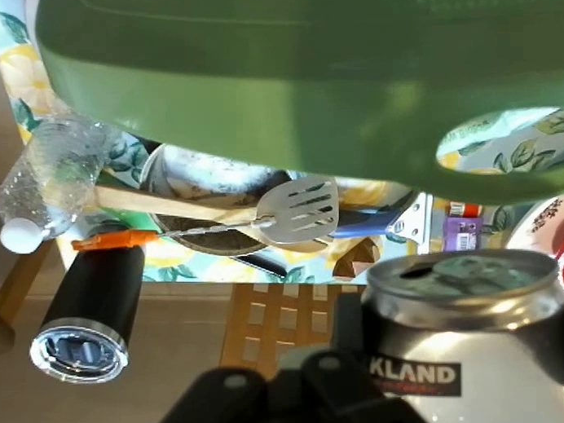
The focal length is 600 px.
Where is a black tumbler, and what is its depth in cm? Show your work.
Location: (80, 355)
Endpoints: (74, 382), (98, 250)
Apparent span = √((98 − 74)² + (382 − 250)²) = 134 px
Actual span ≈ 14.5 cm
Distance from the camera = focal length × actual span / apparent span = 600 × 14.5 / 134 = 64.9 cm
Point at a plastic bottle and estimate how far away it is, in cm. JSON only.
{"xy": [50, 178], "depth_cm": 52.3}
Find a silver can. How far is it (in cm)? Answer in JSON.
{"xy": [468, 308], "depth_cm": 13.9}
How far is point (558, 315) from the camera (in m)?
0.149
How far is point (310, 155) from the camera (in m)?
0.163
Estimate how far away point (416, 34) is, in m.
0.150
